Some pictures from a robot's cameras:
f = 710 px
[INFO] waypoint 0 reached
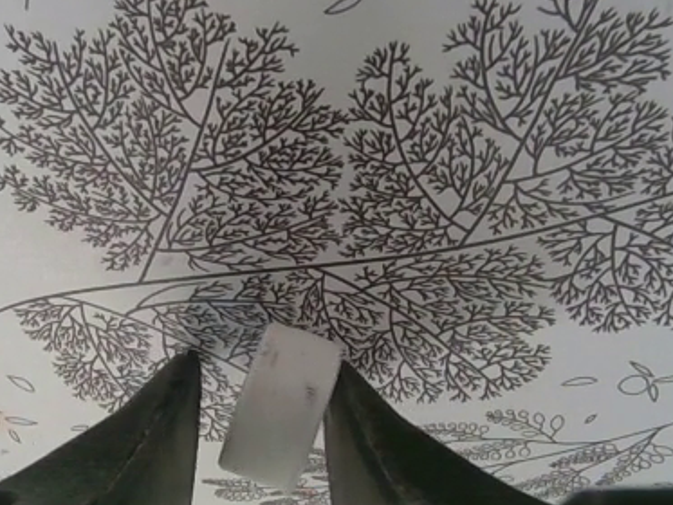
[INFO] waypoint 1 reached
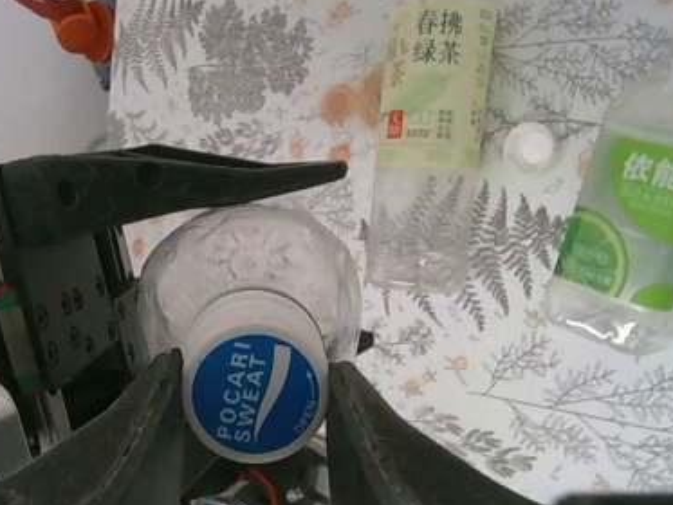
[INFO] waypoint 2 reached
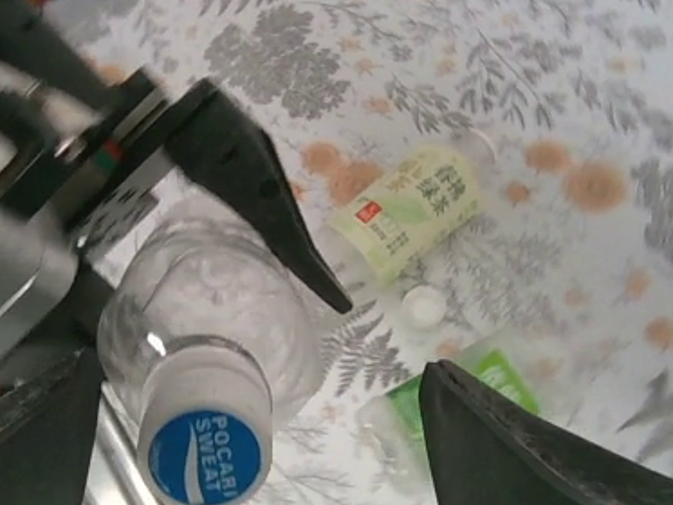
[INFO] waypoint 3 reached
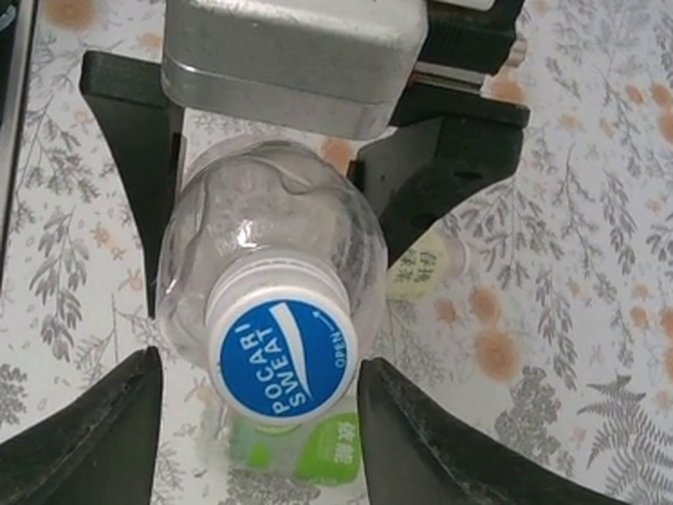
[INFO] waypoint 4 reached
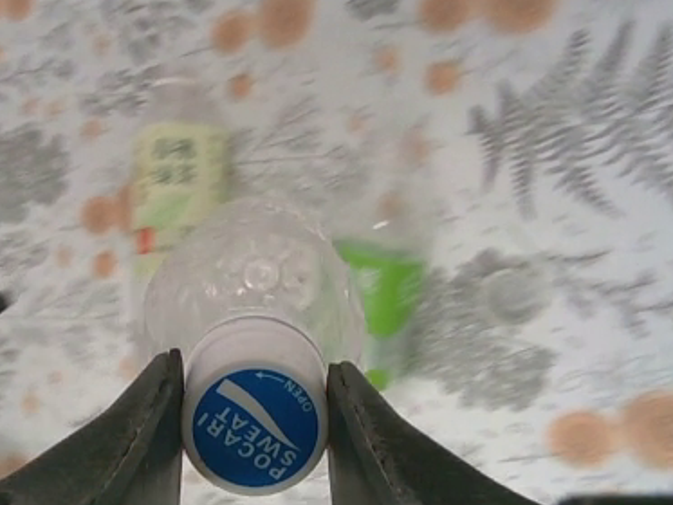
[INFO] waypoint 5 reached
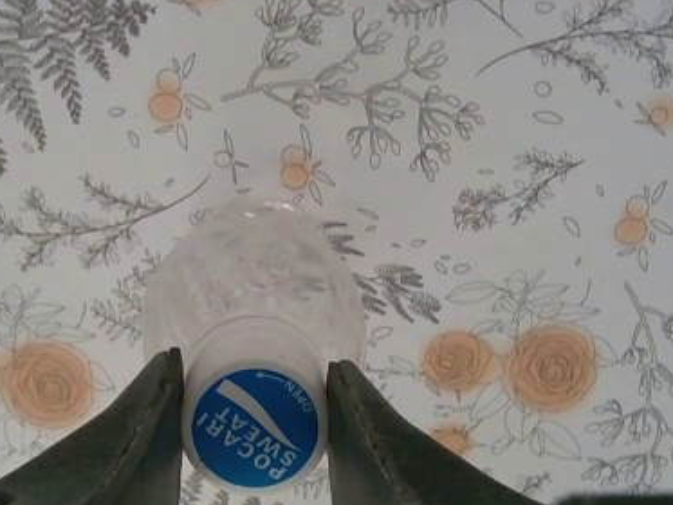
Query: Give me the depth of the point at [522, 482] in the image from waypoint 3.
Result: 8.4 centimetres.
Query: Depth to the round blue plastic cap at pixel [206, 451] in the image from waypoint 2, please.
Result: Depth: 14.8 centimetres.
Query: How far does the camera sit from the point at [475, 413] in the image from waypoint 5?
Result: Somewhere near 31.2 centimetres.
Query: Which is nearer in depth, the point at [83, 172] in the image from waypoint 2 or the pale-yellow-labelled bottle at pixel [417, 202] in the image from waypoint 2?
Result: The point at [83, 172] in the image from waypoint 2 is the nearer one.
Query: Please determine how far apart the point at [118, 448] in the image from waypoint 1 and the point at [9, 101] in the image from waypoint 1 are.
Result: approx 73.4 centimetres
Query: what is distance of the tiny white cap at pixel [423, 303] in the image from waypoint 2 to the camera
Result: It's 50.8 centimetres away.
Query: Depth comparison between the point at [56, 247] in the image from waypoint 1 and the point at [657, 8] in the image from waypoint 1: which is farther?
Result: I'd go with the point at [657, 8] in the image from waypoint 1.
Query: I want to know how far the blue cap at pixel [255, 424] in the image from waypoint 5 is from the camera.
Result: That's 10.2 centimetres.
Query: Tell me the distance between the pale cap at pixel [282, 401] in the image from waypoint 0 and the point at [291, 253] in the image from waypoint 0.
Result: Around 2.8 centimetres, point to point.
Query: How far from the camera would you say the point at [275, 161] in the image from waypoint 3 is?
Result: Maybe 18.3 centimetres.
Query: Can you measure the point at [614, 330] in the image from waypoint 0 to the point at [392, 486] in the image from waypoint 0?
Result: 7.7 centimetres
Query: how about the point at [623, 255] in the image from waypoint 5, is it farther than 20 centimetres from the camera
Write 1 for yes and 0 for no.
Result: 1
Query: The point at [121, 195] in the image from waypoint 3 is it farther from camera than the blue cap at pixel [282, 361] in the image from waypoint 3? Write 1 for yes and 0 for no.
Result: 1
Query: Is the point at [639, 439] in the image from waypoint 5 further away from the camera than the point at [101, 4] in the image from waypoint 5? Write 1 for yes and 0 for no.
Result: 1
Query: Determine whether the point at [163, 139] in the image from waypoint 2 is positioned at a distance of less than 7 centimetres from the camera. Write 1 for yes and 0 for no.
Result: 0
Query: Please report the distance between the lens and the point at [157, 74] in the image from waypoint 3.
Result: 16.7 centimetres from the camera.
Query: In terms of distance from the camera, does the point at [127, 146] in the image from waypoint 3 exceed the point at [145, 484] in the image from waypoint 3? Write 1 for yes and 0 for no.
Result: 1
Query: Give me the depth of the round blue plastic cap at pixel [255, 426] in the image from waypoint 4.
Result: That's 10.1 centimetres.
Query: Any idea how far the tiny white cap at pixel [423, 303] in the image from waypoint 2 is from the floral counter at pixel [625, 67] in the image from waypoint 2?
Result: My estimate is 24.9 centimetres.
